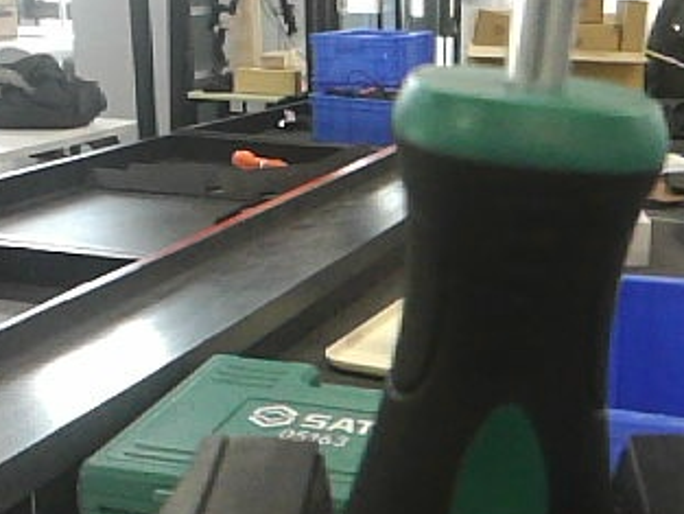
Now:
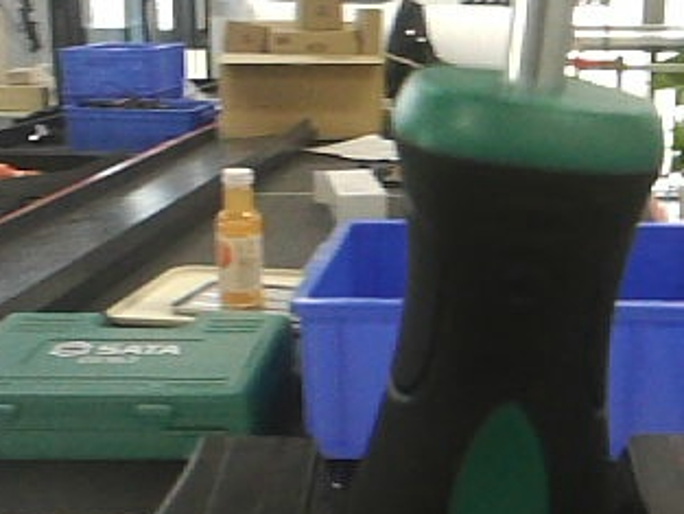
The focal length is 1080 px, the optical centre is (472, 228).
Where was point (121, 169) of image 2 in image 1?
[363, 166]
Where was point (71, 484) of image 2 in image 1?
out of view
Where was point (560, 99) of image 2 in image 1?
moved
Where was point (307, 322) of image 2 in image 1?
hidden
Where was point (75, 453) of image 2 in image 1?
out of view
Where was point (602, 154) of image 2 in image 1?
moved
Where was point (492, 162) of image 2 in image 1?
moved
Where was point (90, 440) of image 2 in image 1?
out of view
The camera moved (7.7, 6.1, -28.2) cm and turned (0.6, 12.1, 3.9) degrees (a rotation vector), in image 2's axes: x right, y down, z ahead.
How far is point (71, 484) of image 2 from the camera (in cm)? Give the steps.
In image 1: out of view, so can't triangulate
Depth ≈ 106.2 cm
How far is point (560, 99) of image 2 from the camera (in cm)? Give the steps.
In image 1: it moved, so can't triangulate
Depth ≈ 9.3 cm
